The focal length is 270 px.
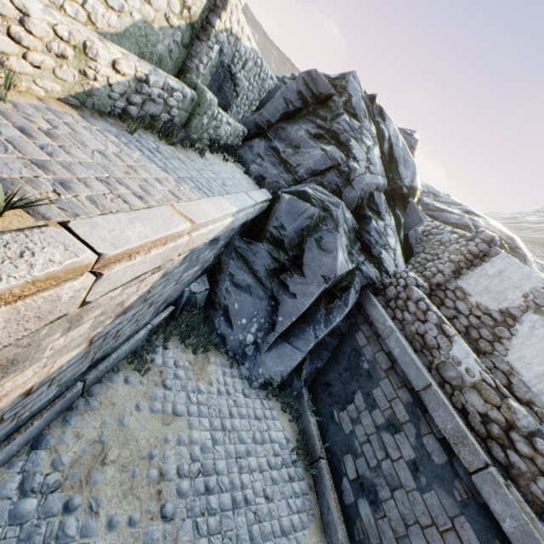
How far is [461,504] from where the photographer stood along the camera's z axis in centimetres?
443

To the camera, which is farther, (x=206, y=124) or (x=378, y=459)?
(x=206, y=124)

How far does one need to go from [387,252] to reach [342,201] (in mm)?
2183

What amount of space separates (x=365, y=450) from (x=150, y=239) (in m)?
6.13

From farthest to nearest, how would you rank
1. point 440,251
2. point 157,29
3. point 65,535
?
point 440,251
point 157,29
point 65,535

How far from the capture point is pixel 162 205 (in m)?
3.10

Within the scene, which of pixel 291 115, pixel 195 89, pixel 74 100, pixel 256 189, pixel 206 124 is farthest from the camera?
pixel 291 115

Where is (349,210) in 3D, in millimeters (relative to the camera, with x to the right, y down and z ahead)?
(2424, -1920, 8477)

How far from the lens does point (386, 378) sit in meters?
6.38

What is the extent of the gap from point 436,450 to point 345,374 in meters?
2.46

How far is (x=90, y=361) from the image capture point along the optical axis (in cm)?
388

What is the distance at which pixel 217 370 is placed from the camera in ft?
21.4

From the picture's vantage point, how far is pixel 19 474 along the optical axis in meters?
3.30

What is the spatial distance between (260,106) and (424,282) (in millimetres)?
9187

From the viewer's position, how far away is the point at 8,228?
1.76 metres

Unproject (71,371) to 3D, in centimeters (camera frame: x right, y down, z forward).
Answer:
(-252, 124, 342)

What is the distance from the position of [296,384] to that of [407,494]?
3.25 meters

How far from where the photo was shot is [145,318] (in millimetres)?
5012

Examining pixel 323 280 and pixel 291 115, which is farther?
pixel 291 115

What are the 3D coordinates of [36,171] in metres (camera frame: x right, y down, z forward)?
(-2.01, -0.86, 2.33)

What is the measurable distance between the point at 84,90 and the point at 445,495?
8467mm

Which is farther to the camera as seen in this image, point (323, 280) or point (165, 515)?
point (323, 280)

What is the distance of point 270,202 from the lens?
25.6ft
